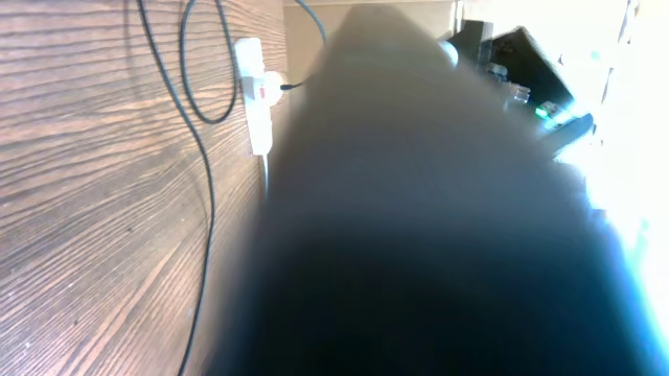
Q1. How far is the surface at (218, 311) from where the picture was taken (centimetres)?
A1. 49.2 centimetres

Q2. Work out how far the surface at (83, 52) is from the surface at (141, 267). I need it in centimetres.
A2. 19.4 centimetres

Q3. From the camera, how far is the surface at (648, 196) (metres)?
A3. 0.970 metres

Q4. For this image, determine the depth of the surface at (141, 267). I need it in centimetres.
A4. 32.6 centimetres

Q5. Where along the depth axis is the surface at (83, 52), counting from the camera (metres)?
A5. 0.256 metres

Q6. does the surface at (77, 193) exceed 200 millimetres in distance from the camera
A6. yes

